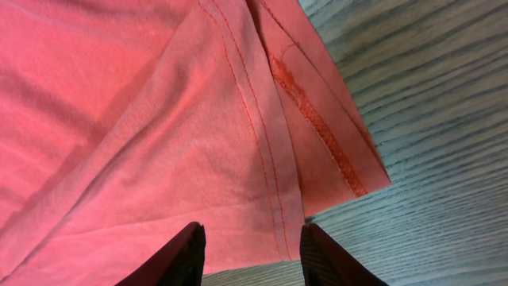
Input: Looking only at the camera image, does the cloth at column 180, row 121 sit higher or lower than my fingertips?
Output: Higher.
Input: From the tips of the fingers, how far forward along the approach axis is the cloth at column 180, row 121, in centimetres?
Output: 7.6 cm.
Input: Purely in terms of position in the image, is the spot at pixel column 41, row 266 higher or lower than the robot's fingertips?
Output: Lower.
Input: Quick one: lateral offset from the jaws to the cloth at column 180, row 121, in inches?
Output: Left by 1.7 in.
